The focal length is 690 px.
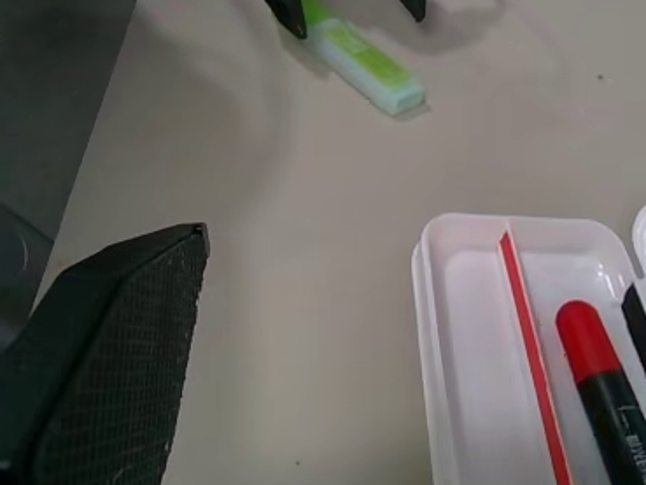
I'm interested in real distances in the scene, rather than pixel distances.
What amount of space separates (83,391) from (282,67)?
0.327m

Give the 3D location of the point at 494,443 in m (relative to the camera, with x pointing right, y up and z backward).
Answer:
(0.058, -0.068, -0.235)

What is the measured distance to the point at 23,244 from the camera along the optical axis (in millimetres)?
472

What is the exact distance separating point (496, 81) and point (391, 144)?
83 mm

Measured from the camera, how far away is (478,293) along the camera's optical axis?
273mm

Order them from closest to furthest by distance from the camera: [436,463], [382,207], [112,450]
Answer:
[112,450] → [436,463] → [382,207]

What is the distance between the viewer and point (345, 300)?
277mm

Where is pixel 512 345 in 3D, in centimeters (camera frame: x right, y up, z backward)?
(7.2, -3.9, -26.0)

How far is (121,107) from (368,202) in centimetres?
13.7

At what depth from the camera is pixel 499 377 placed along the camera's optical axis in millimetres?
251

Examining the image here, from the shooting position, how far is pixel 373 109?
1.157ft

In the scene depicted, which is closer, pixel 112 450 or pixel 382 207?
pixel 112 450

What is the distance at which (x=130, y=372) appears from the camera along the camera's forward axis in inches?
2.99

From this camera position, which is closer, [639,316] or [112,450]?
[112,450]

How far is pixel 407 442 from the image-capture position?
9.44 inches

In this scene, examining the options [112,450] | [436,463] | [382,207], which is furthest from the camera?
[382,207]

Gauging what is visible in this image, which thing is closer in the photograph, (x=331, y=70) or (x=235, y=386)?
(x=235, y=386)

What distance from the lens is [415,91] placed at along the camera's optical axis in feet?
1.162

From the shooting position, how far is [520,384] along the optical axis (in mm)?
250

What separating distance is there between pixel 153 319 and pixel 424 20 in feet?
1.199

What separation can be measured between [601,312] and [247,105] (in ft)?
0.645

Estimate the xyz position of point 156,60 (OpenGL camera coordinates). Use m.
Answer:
(-0.090, 0.099, -0.378)

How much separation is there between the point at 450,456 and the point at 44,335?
0.593 feet
